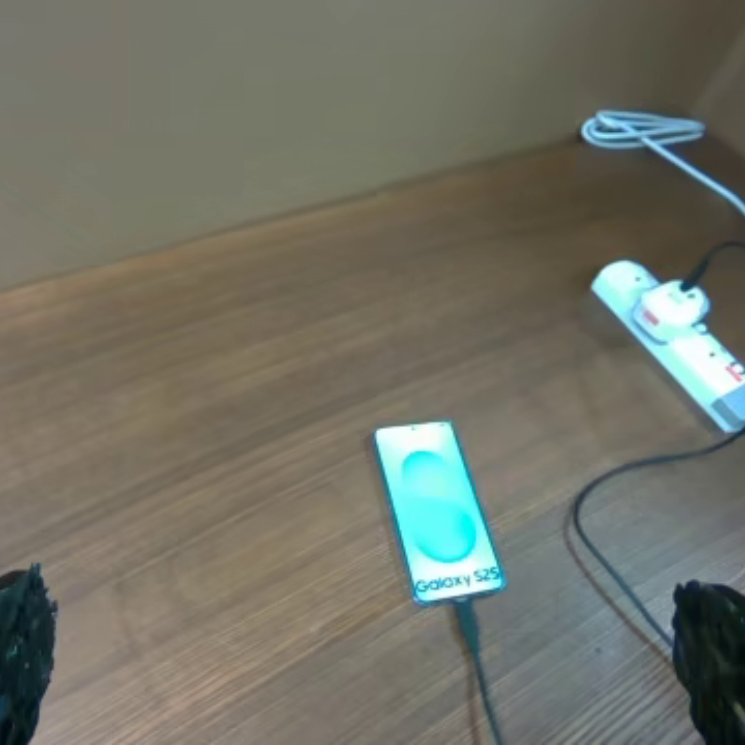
Along where the gripper points, the separation between its tips and the phone is 328 mm.
To center on the phone, the arm must translate right.
